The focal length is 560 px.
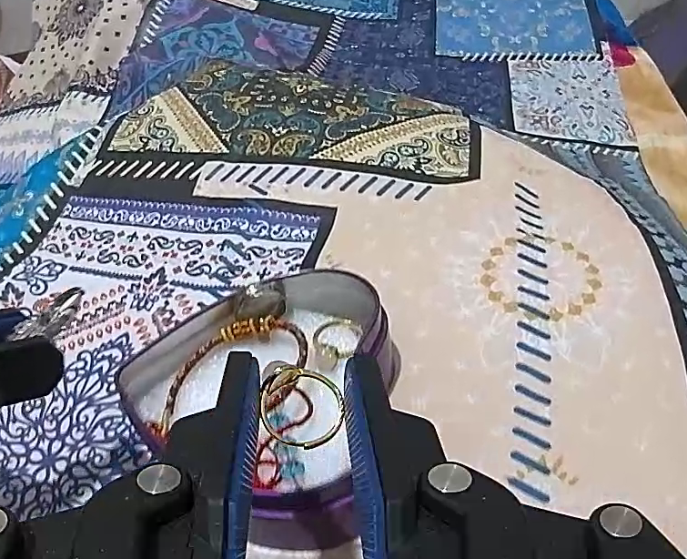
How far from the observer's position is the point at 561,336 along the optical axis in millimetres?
210

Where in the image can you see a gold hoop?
(300, 409)

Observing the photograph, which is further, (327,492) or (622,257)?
(622,257)

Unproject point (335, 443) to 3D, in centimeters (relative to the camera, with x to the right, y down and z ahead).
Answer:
(-0.2, 5.2, 17.4)

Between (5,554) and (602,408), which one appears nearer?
(5,554)

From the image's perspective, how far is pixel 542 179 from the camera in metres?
0.298

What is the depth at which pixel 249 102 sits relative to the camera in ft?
1.173

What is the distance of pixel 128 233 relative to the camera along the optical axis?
0.303 m

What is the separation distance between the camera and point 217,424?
0.313 feet

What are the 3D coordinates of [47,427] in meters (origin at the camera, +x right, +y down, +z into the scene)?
(-0.126, 0.067, 0.214)

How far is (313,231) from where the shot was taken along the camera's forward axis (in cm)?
29.0

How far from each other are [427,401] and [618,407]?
7.1 cm

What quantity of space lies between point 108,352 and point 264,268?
8.6cm

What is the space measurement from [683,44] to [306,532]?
54.08 inches

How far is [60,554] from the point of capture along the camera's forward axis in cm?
6.5

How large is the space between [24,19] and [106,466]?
1783mm

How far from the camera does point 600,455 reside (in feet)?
0.554

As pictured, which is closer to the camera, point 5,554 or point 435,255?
point 5,554

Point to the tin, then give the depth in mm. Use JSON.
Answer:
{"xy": [364, 310], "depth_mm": 207}
